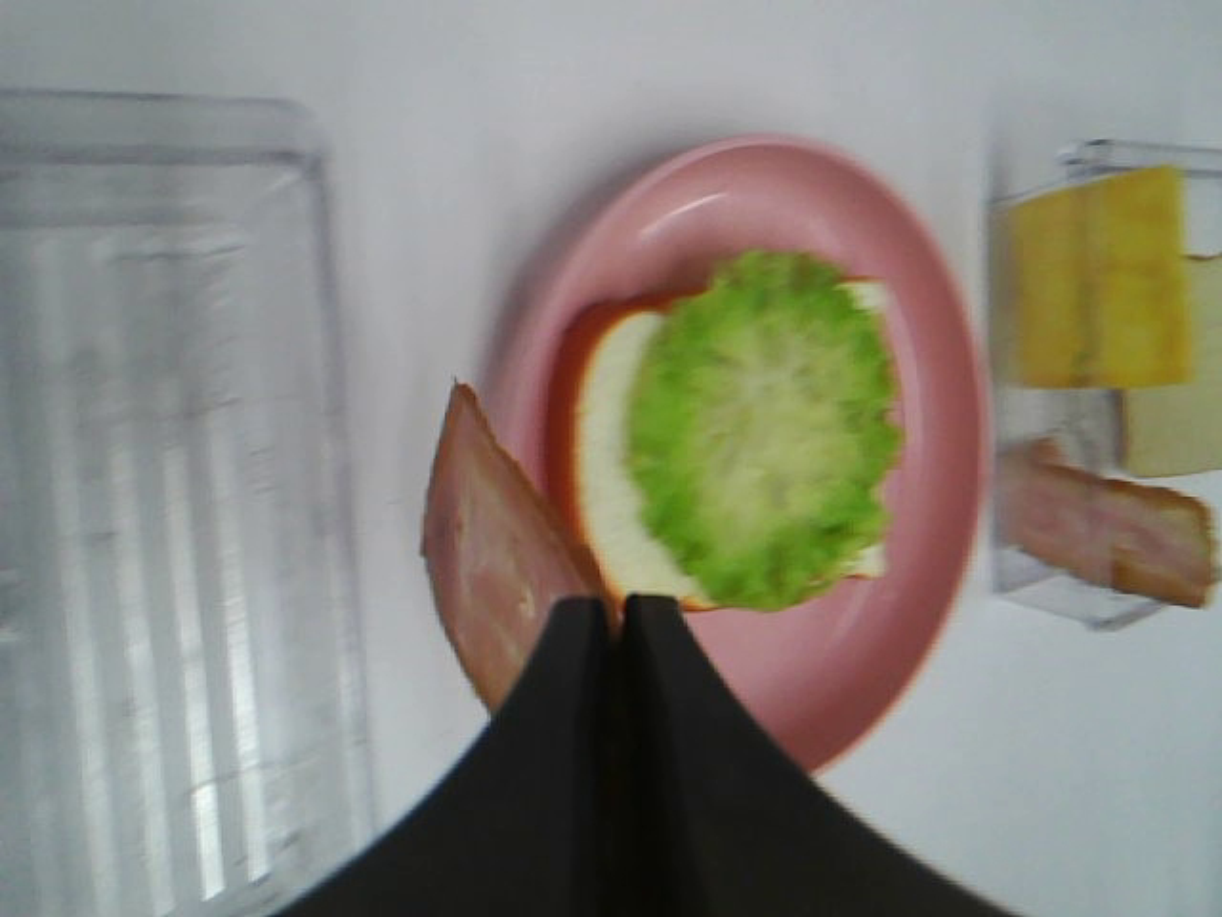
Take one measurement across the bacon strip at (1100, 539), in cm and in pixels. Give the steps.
True span ≈ 4.2 cm
Opposite edges: (1086, 577), (1123, 481)
Span in pixels = √((1123 - 1086)² + (577 - 481)²) = 103 px
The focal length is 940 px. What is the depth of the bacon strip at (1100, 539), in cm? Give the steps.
Distance from the camera = focal length × true span / span in pixels = 940 × 4.2 / 103 = 38.3 cm
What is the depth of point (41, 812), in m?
0.217
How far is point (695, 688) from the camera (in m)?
0.092
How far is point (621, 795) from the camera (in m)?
0.109
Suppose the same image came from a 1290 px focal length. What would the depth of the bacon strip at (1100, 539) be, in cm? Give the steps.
Distance from the camera = focal length × true span / span in pixels = 1290 × 4.2 / 103 = 52.6 cm
